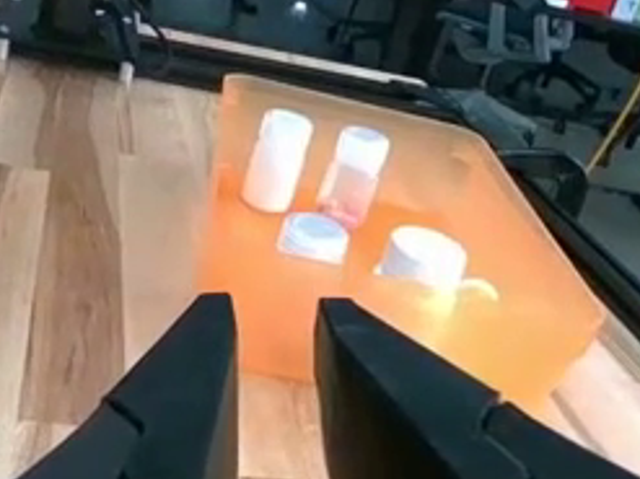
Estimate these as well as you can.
Which is farther away in this picture, point (141, 135) or point (312, 27)? Reply in plain English.
Farther: point (312, 27)
For point (286, 32) and point (195, 332), whose distance to the camera is larger? Reply in plain English.
I think point (286, 32).
Pick the farther one: point (586, 143) or point (612, 275). Reply in plain English.
The farther one is point (586, 143).
Find the depth of point (208, 3). Reply in plain English.
Its depth is about 3.27 m.
